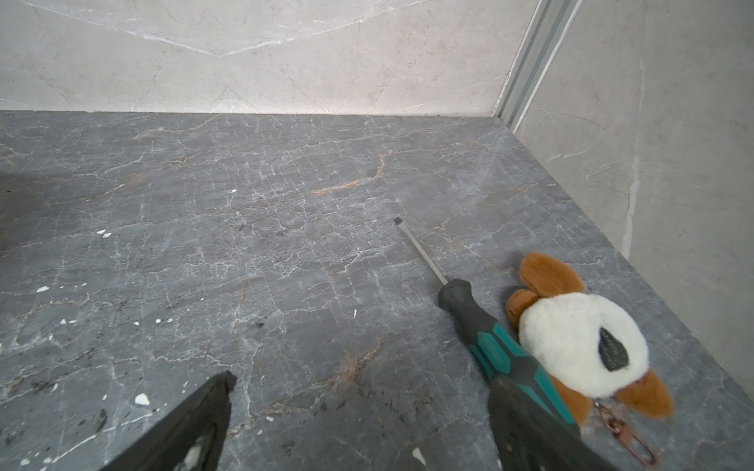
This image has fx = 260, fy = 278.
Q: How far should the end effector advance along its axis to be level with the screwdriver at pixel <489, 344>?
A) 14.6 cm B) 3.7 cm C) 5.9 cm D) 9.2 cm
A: C
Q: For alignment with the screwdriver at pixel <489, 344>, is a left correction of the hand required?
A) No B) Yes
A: A
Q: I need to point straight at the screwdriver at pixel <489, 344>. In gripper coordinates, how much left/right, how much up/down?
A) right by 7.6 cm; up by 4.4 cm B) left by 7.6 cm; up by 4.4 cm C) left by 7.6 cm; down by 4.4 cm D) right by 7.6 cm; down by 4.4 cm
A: D
